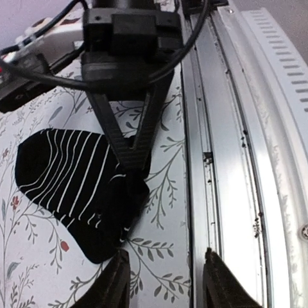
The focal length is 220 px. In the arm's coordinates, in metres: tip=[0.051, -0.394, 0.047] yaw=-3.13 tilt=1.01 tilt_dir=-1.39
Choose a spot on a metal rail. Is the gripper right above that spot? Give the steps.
Metal rail: at (250, 160)
Going straight down, the gripper lands at: (183, 264)
Error right in the image ~ 0.053 m
Error up in the image ~ 0.068 m
Image right, in the arm's axes = (cos(yaw), sin(yaw)) = (cos(-3.13), sin(-3.13)) = (-1.000, -0.012)
Image up, in the arm's axes = (-sin(yaw), cos(yaw)) = (0.012, -1.000)
Move = error right * image right + error up * image up = 0.053 * (-1.000, -0.012) + 0.068 * (0.012, -1.000) = (-0.052, -0.069) m
New position = tip + move = (0.051, -0.394) + (-0.052, -0.069) = (-0.001, -0.463) m
Distance to move = sqrt((-0.052)**2 + (-0.069)**2) = 0.086 m
Lined up (within 0.02 m)? 0.086 >= 0.02, so no
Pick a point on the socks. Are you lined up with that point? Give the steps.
Socks: at (68, 183)
Going straight down, the gripper lands at: (183, 264)
Error right in the image ~ -0.100 m
Error up in the image ~ 0.065 m
Image right, in the arm's axes = (cos(yaw), sin(yaw)) = (cos(-3.13), sin(-3.13)) = (-1.000, -0.012)
Image up, in the arm's axes = (-sin(yaw), cos(yaw)) = (0.012, -1.000)
Move = error right * image right + error up * image up = -0.100 * (-1.000, -0.012) + 0.065 * (0.012, -1.000) = (0.101, -0.064) m
New position = tip + move = (0.051, -0.394) + (0.101, -0.064) = (0.152, -0.458) m
Distance to move = sqrt(0.101**2 + (-0.064)**2) = 0.120 m
Lined up (within 0.02 m)? 0.120 >= 0.02, so no
